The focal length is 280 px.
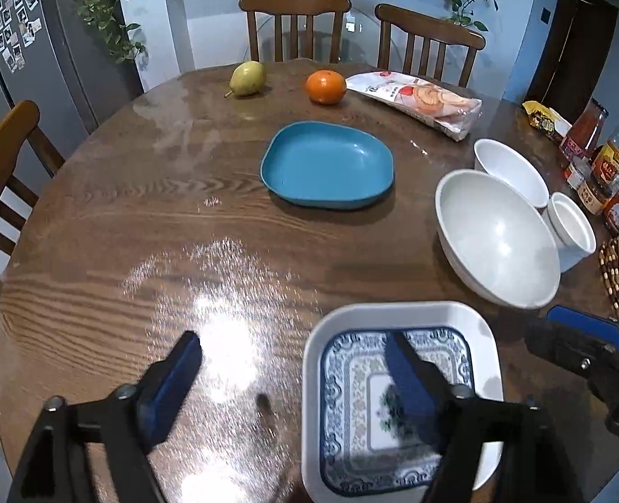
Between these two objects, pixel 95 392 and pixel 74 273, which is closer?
pixel 95 392

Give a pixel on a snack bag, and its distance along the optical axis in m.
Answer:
(422,100), 0.345 m

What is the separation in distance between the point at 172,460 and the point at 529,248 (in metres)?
0.36

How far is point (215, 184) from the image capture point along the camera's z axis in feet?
0.93

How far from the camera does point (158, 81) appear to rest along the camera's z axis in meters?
1.05

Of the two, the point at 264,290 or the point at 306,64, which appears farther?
the point at 306,64

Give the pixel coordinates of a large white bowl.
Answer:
(497,237)

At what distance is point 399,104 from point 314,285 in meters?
0.32

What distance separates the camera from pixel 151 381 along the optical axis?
7.6 cm

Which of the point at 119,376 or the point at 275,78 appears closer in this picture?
the point at 119,376

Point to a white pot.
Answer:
(571, 226)

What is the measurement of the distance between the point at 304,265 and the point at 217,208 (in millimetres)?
107

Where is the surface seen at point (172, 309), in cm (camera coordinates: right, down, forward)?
(-11.2, 4.7, 20.4)

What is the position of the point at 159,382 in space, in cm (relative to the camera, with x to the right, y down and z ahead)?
(-5.1, 4.4, 7.7)

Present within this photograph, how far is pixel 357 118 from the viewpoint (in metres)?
0.37

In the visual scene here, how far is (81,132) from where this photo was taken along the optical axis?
0.77 meters

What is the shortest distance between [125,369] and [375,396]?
7.63 inches

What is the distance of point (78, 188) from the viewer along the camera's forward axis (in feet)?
0.93

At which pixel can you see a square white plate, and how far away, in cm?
(354, 400), 16.7 cm

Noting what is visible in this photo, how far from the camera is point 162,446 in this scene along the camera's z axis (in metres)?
0.14

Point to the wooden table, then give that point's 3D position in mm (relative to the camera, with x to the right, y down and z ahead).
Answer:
(137, 219), at (-182, -36, 254)

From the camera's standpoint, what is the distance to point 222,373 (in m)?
0.18

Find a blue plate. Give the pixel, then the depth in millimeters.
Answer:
(327, 165), 300 millimeters
